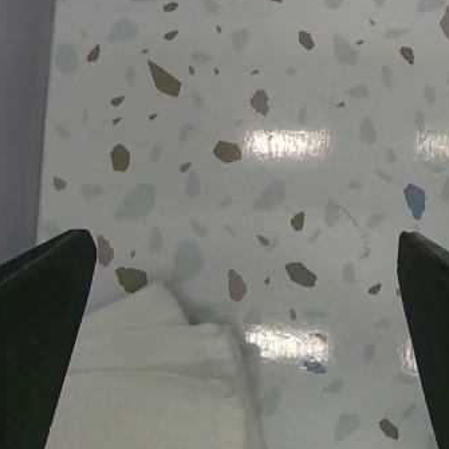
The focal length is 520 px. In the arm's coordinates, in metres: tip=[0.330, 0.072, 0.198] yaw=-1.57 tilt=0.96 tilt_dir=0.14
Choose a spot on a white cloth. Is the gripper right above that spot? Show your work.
White cloth: at (154, 400)
Spot straight below the gripper: (314, 225)
Error right in the image ≈ -0.093 m
Error up in the image ≈ -0.103 m
Image right, in the arm's axes = (cos(yaw), sin(yaw)) = (cos(-1.57), sin(-1.57)) = (0.001, -1.000)
Image up, in the arm's axes = (-sin(yaw), cos(yaw)) = (1.000, 0.001)
Move = error right × image right + error up × image up = -0.093 × (0.001, -1.000) + (-0.103) × (1.000, 0.001) = (-0.103, 0.093) m
New position = tip + move = (0.330, 0.072) + (-0.103, 0.093) = (0.227, 0.165) m
Distance to move = √((-0.103)² + 0.093²) = 0.139 m
Lined up (within 0.02 m)? 0.139 ≥ 0.02, so no
